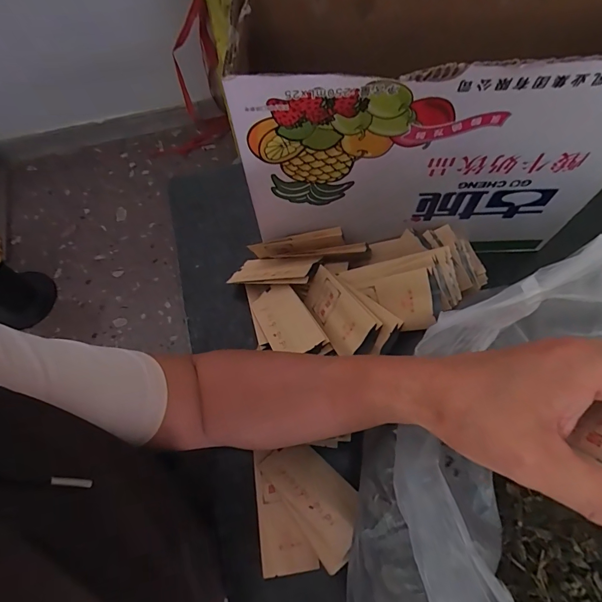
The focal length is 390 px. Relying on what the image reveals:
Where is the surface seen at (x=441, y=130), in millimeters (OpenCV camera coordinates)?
(112, -136, 307)

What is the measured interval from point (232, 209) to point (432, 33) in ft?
0.99

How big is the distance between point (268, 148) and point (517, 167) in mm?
225

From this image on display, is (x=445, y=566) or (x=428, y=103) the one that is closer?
(x=445, y=566)

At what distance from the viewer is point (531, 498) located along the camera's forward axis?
229 mm

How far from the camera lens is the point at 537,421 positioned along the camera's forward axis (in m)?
0.18

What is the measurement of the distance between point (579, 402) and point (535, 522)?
94 mm

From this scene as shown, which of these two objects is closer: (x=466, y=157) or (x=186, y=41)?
(x=466, y=157)

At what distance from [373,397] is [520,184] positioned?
0.28 metres

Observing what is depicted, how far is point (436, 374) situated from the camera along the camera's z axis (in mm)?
218

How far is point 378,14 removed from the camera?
324 mm

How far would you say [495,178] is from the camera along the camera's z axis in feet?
1.19

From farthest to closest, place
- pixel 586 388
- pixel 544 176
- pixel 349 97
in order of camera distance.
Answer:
pixel 544 176 > pixel 349 97 > pixel 586 388

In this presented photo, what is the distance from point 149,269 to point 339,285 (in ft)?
3.80

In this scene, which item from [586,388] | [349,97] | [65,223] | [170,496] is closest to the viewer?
[586,388]

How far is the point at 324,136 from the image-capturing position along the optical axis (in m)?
0.31

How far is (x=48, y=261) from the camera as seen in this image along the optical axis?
147.1cm

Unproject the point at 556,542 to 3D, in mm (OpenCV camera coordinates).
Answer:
(142, 134, 215)

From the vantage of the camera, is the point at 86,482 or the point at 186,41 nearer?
the point at 86,482

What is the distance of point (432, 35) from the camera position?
0.35 m

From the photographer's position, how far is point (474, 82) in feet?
0.88

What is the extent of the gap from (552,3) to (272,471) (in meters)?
0.48

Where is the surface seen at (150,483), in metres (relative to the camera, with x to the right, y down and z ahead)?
(-0.110, 0.134, 0.283)
